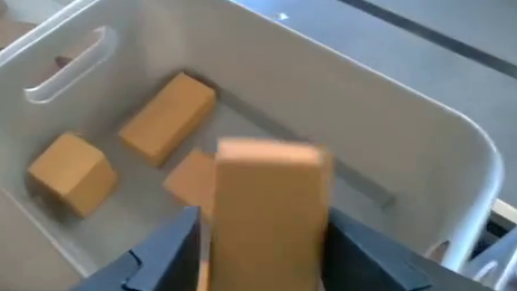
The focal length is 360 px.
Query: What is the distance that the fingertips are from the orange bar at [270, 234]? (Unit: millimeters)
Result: 20
